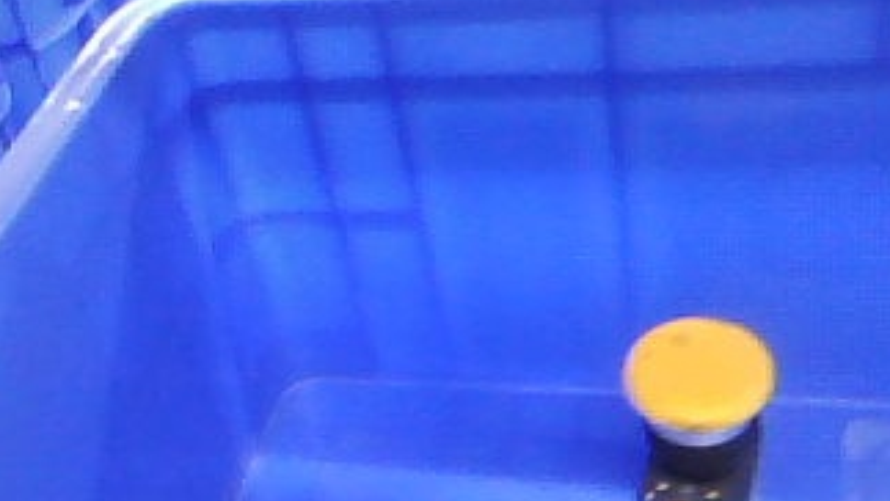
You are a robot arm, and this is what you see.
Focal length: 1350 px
Query: Tell me how wide the orange-yellow domed button near x=698, y=375 is. Answer in cm. Number only.
Result: 3.7
Query: In terms of depth, which comes first from the camera: the orange-yellow domed button near x=698, y=375 or the deep blue ribbed plastic crate near x=238, y=417?
Result: orange-yellow domed button
